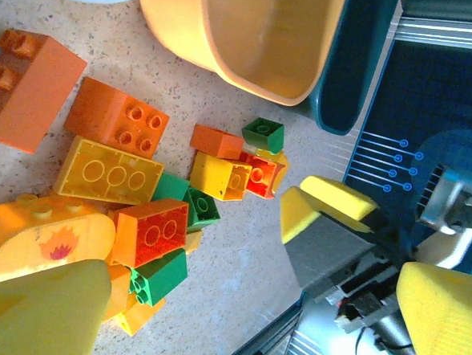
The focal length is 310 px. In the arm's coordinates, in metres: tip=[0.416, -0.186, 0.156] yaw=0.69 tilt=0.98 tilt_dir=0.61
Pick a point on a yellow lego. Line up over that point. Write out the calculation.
Yellow lego: at (98, 172)
Going straight down, the gripper lands at: (30, 150)
Gap right in the picture ~ 0.022 m
Gap up in the picture ~ -0.018 m
Picture right, in the arm's axes = (cos(yaw), sin(yaw)) = (cos(0.69), sin(0.69)) = (0.771, 0.637)
Picture up, in the arm's axes = (-sin(yaw), cos(yaw)) = (-0.637, 0.771)
Move = gap right * picture right + gap up * picture up = 0.022 * (0.771, 0.637) + (-0.018) * (-0.637, 0.771) = (0.028, 0.000) m
Target = tip + move = (0.416, -0.186) + (0.028, 0.000) = (0.444, -0.186) m
Distance to move = sqrt(0.028**2 + 0.000**2) = 0.028 m
Lined up to begin with (within 0.02 m)? 0.028 >= 0.02, so no
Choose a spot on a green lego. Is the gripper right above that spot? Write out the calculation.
Green lego: at (153, 280)
Going straight down, the gripper lands at: (30, 150)
Gap right in the picture ~ 0.032 m
Gap up in the picture ~ -0.116 m
Picture right, in the arm's axes = (cos(yaw), sin(yaw)) = (cos(0.69), sin(0.69)) = (0.771, 0.637)
Picture up, in the arm's axes = (-sin(yaw), cos(yaw)) = (-0.637, 0.771)
Move = gap right * picture right + gap up * picture up = 0.032 * (0.771, 0.637) + (-0.116) * (-0.637, 0.771) = (0.099, -0.069) m
Target = tip + move = (0.416, -0.186) + (0.099, -0.069) = (0.515, -0.255) m
Distance to move = sqrt(0.099**2 + (-0.069)**2) = 0.121 m
Lined up (within 0.02 m)? 0.121 >= 0.02, so no
